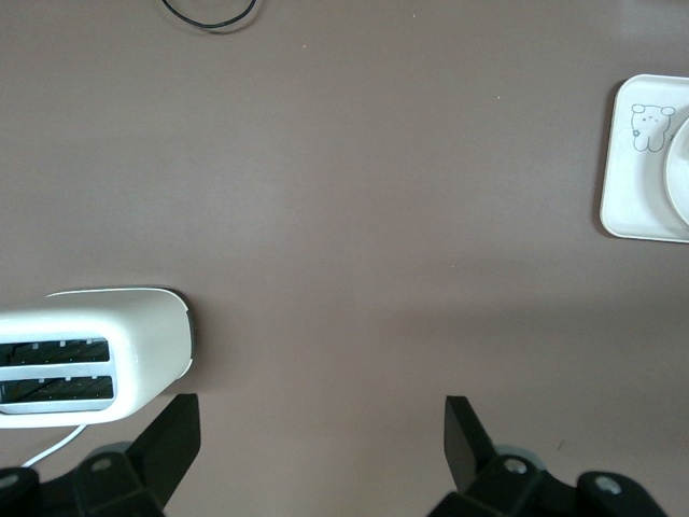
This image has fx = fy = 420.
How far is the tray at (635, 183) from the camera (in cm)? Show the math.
Real size ~ 22.3 cm
Opposite edges: (644, 74), (644, 238)
Size in the image = 238 - 74 = 164 px
Depth = focal length * real size / size in the image = 420 * 22.3 / 164 = 57.1 cm
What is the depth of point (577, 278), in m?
0.593
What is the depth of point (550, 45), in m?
0.566
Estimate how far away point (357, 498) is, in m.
0.620
